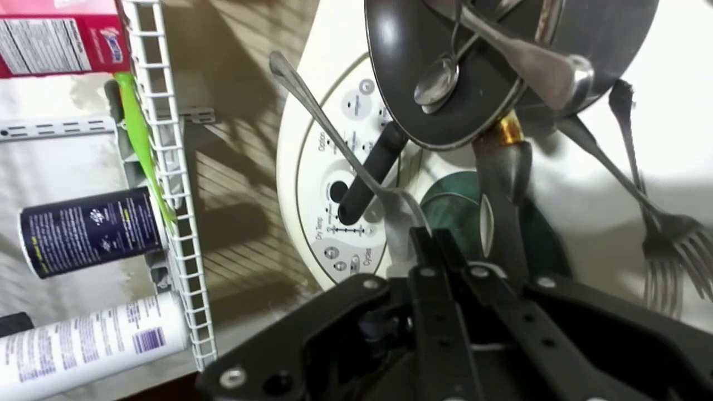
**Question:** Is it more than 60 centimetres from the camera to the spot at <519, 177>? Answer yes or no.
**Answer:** No

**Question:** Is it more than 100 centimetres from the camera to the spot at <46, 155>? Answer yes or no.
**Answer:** No

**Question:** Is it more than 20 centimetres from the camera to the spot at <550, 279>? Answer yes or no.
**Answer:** No

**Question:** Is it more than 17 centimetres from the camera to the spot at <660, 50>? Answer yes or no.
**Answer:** Yes

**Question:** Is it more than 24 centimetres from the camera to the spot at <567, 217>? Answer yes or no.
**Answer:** Yes

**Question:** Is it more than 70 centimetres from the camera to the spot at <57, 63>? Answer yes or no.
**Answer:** No

